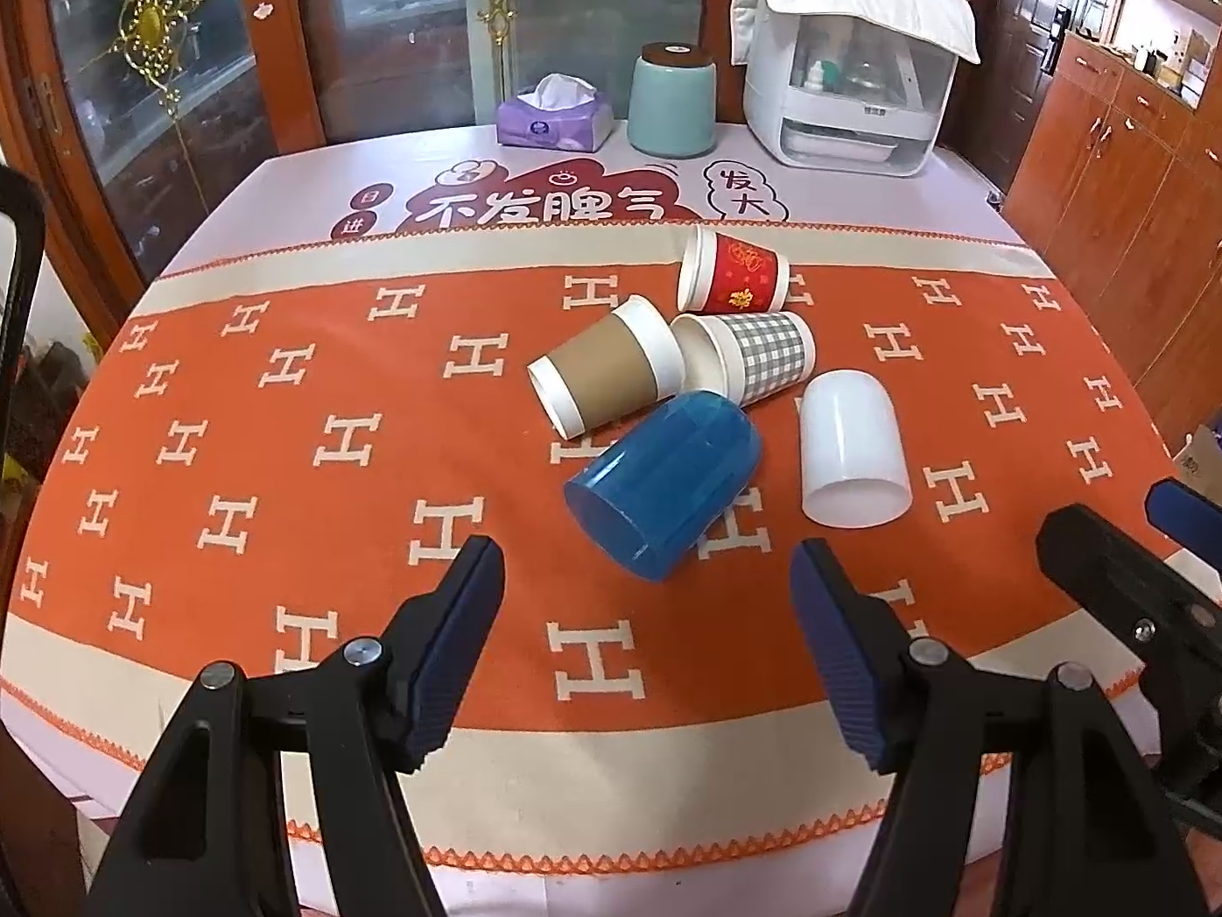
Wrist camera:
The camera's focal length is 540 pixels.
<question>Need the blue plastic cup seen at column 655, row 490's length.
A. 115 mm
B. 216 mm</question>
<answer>A.</answer>
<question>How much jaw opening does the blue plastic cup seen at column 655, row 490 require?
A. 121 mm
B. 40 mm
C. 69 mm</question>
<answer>C.</answer>
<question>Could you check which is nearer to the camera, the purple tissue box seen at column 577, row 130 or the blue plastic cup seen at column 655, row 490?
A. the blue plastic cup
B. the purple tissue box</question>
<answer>A.</answer>
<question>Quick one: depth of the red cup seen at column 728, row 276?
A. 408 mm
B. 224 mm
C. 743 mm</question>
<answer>A.</answer>
